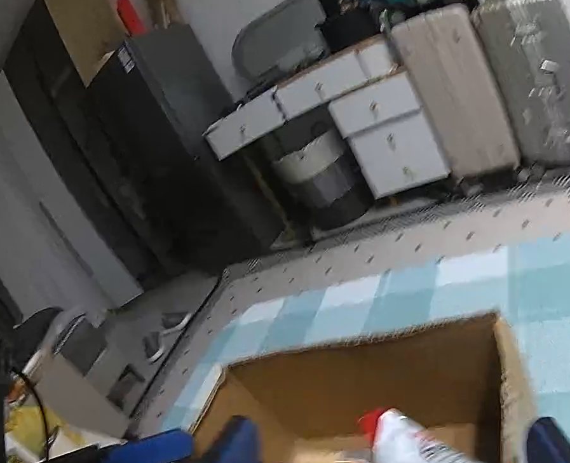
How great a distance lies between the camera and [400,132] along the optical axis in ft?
4.983

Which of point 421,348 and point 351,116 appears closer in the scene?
point 421,348

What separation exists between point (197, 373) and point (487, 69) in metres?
1.361

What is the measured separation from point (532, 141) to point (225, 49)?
1.693m

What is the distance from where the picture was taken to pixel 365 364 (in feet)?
0.705

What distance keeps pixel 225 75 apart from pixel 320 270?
135.7 cm

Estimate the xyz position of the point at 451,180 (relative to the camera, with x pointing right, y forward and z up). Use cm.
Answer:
(67.6, 152.7, 23.3)

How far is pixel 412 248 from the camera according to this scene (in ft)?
4.449

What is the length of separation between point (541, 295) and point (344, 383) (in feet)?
0.625

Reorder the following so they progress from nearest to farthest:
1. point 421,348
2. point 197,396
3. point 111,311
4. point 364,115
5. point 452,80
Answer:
point 421,348 < point 197,396 < point 452,80 < point 364,115 < point 111,311

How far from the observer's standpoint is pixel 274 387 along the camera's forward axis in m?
0.261

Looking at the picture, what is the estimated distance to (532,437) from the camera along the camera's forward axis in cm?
8.0

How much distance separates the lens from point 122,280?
294.1cm

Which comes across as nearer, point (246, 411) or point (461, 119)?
point (246, 411)

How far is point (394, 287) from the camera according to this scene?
41.5 centimetres

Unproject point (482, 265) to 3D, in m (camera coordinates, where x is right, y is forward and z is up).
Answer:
(0.197, 0.358, -0.029)

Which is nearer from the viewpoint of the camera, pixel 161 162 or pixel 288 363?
pixel 288 363

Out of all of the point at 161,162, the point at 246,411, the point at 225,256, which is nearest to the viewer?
the point at 246,411

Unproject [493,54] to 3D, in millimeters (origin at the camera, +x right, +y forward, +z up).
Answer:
(683, 1181, 693)

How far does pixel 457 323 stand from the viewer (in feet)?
0.573

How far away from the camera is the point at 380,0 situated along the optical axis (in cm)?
137.5

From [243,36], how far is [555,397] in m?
2.183

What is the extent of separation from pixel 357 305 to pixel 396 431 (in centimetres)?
25.9
